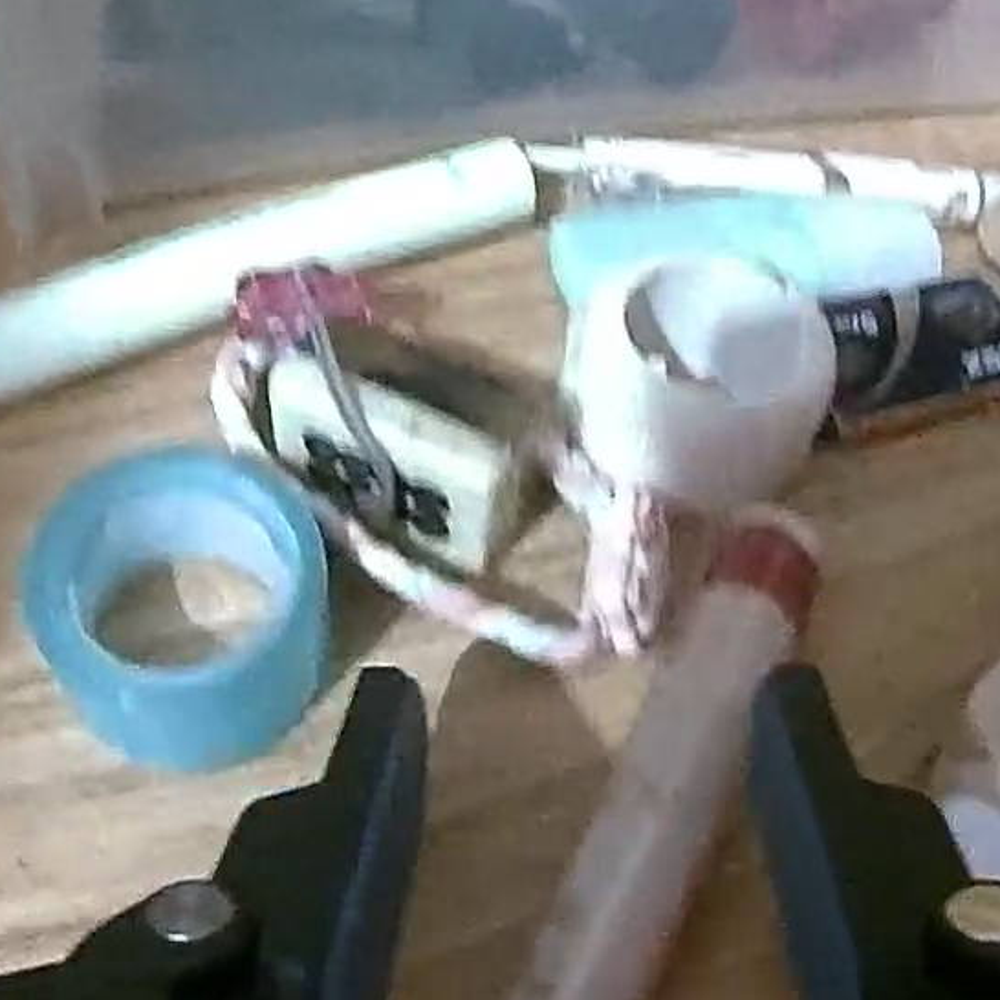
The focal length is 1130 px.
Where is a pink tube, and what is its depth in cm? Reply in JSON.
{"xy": [660, 828], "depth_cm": 12.2}
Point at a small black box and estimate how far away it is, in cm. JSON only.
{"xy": [934, 367], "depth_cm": 18.8}
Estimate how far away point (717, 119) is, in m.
0.233
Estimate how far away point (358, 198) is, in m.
0.185
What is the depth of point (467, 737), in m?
0.143
